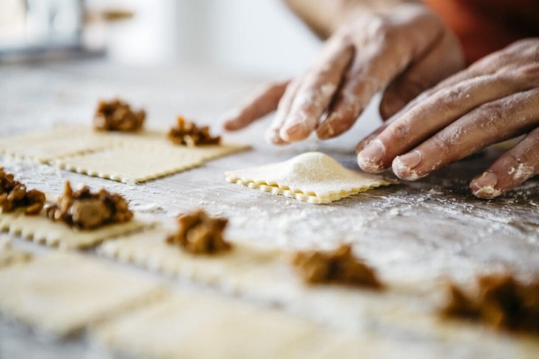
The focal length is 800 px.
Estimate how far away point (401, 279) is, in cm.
31.9
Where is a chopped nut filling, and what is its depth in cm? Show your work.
Pixel: (335, 268)
Edges: (292, 259), (380, 283)
Size in the image = √((380 - 292)² + (283 - 259)²) = 91 px
True size ≈ 3.6 cm
Depth = focal length · true size / size in the image = 800 · 3.6 / 91 = 31.6 cm
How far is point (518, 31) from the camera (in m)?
0.649
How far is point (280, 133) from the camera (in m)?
0.460
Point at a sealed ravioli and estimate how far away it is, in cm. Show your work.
Pixel: (307, 178)
Edges: (225, 173), (393, 182)
Size in the image = √((393 - 225)² + (182 - 173)²) = 168 px
True size ≈ 8.8 cm
Depth = focal length · true size / size in the image = 800 · 8.8 / 168 = 41.9 cm
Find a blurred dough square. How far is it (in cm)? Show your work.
Pixel: (189, 263)
Edges: (97, 248), (287, 266)
Size in the image = √((287 - 97)² + (266 - 248)²) = 191 px
True size ≈ 7.8 cm
Depth = focal length · true size / size in the image = 800 · 7.8 / 191 = 32.7 cm
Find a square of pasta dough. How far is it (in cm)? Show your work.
Pixel: (141, 161)
Edges: (61, 167), (243, 148)
Size in the image = √((243 - 61)² + (167 - 148)²) = 183 px
True size ≈ 10.7 cm
Depth = focal length · true size / size in the image = 800 · 10.7 / 183 = 46.8 cm
